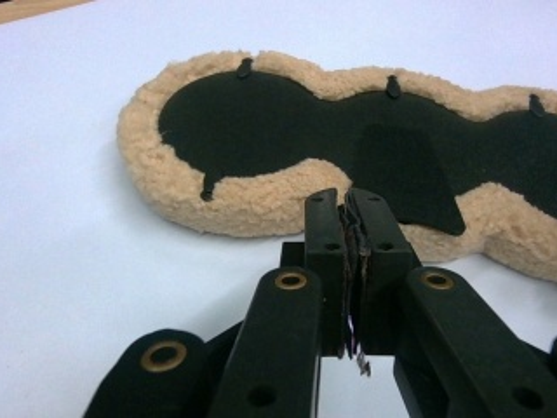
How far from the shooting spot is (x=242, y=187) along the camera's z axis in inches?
6.76

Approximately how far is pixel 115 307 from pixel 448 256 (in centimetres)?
14.8

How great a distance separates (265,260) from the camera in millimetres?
180

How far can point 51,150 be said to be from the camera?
226mm

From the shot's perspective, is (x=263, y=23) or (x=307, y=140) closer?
(x=307, y=140)

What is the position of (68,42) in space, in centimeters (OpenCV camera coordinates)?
(-16.1, -12.8, 30.2)

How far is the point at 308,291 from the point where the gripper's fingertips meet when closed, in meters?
0.045

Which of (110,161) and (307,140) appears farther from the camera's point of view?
(110,161)

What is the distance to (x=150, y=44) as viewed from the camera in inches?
11.81

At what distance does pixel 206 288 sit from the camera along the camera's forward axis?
172mm

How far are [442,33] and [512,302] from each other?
0.253 m

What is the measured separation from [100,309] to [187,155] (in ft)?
0.255

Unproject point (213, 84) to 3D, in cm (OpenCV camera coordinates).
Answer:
(-3.7, -7.2, 22.1)

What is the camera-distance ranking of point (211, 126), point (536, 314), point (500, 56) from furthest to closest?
point (500, 56) > point (211, 126) > point (536, 314)

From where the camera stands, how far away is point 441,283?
2.86 inches

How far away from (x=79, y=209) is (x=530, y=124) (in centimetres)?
24.8

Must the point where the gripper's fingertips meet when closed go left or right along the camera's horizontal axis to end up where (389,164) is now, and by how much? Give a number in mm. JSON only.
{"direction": "right", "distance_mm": 35}

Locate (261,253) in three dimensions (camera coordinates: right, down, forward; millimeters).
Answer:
(-8, 21, 182)

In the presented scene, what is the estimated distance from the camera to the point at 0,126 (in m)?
0.240

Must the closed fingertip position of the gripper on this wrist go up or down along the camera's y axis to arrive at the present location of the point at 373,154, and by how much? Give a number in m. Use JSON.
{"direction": "up", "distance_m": 0.035}

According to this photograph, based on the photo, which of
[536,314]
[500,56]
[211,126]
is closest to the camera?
[536,314]

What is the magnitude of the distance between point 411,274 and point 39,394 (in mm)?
146

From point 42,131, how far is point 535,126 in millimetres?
289

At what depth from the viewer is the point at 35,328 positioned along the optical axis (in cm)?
16.1

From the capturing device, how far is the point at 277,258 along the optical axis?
7.09 inches

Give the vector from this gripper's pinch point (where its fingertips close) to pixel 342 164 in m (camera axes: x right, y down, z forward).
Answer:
(0.013, -0.029, 0.068)

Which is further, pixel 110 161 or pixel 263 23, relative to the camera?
pixel 263 23
